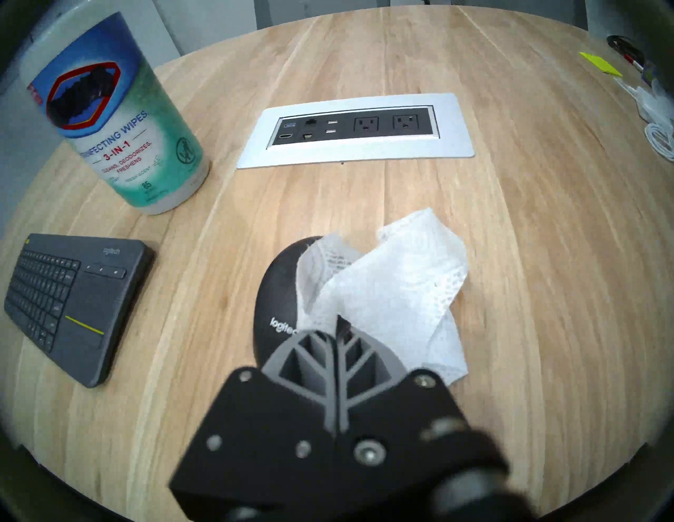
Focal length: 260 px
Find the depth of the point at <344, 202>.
That's 226 millimeters.
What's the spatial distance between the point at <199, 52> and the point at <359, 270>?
Estimated: 827 millimeters.
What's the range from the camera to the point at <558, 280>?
158 millimeters or so.
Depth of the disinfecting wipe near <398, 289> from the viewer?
The depth is 145 millimeters.
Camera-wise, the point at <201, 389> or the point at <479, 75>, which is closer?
Closer: the point at <201, 389>
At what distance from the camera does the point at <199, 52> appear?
It's roughly 606 millimeters from the lens.
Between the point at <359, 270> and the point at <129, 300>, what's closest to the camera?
Closer: the point at <359, 270>
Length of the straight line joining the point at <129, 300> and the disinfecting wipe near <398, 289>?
Straight line: 227 millimeters.
